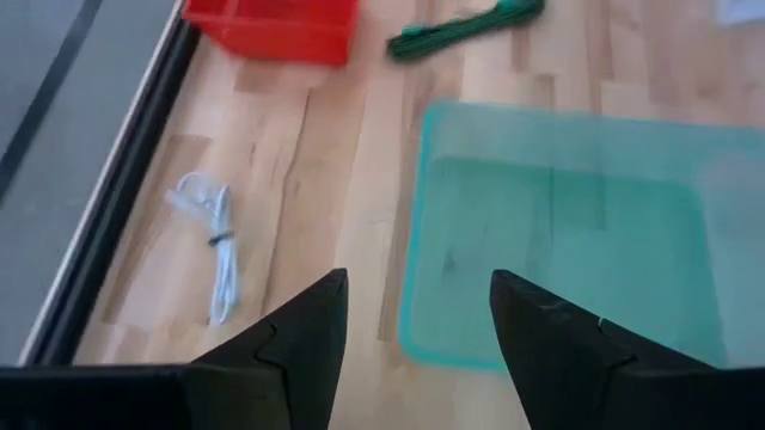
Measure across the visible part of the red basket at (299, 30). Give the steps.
Real size ~ 13.8 cm
Edges: (204, 32), (353, 32)
Size in the image = 353 - 204 = 149 px
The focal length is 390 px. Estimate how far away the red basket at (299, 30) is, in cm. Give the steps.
Distance from the camera = focal length * real size / size in the image = 390 * 13.8 / 149 = 36.1 cm
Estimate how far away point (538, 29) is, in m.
0.389
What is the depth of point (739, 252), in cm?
30.8
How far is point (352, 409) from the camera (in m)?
0.278
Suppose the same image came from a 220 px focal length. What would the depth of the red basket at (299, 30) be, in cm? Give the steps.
Distance from the camera = focal length * real size / size in the image = 220 * 13.8 / 149 = 20.4 cm
